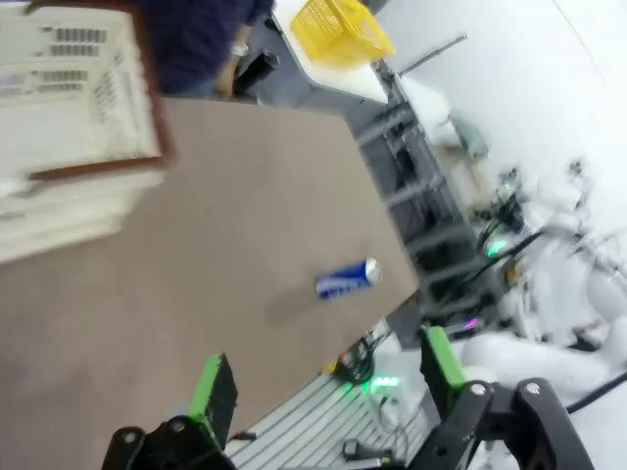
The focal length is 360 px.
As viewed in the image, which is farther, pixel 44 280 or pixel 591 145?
pixel 591 145

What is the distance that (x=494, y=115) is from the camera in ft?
8.871

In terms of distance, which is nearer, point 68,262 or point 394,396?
point 68,262

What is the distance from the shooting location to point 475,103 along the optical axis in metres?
2.776

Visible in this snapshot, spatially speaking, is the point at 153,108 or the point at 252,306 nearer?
the point at 153,108

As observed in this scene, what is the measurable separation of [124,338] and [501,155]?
3.192 meters

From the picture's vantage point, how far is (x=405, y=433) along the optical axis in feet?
2.913

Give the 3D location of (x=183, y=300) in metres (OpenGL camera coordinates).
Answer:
(-0.191, -0.088, -0.516)

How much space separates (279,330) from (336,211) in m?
0.361

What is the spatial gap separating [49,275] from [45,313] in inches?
2.01

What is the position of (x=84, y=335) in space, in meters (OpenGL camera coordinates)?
(-0.293, -0.121, -0.391)

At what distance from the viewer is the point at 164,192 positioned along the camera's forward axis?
0.549m

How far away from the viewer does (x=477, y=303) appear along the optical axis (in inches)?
94.14

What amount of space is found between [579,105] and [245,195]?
3025 mm

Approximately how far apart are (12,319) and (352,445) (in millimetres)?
757

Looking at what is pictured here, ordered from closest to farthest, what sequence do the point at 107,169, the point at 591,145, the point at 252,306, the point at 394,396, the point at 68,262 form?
the point at 107,169, the point at 68,262, the point at 252,306, the point at 394,396, the point at 591,145

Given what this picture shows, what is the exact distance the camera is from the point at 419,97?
6.550ft

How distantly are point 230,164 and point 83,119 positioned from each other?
296mm

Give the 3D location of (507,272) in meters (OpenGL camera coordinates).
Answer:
(1.372, -0.206, -2.179)

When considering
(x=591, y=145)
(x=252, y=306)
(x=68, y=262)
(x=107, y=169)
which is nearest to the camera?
(x=107, y=169)

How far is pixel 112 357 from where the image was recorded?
40.9 centimetres

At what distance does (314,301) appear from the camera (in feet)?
2.307

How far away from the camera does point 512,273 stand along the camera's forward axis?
2.176 metres
